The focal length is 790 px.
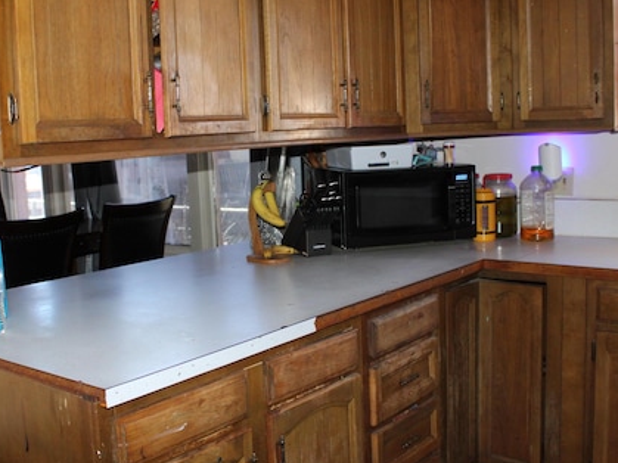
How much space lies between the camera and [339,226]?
9.35 ft

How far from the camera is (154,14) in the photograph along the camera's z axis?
2008mm

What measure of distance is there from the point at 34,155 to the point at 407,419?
1.33 m

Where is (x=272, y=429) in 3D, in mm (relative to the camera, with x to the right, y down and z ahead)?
(-87, 463, 1869)

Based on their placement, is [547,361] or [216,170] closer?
[547,361]

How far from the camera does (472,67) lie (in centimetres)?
291

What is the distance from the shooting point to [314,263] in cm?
268

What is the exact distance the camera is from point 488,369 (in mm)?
2749

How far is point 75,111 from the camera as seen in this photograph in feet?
5.88

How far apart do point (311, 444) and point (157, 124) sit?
0.90 meters

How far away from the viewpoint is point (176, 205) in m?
4.58

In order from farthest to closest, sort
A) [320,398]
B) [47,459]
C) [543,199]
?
[543,199] → [320,398] → [47,459]

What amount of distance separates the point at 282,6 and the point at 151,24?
1.74 feet

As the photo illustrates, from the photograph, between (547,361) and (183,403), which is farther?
(547,361)

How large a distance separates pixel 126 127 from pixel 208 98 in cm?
31

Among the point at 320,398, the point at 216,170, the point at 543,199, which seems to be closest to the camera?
the point at 320,398

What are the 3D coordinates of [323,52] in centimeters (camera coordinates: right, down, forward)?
(5, -57, 253)

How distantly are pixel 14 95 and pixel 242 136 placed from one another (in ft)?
2.53

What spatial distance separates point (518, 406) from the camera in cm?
271

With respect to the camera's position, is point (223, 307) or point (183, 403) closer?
point (183, 403)

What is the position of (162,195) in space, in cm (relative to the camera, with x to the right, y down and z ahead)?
(-86, -21, 464)

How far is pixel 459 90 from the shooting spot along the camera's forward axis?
290 cm

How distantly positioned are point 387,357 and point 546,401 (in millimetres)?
716
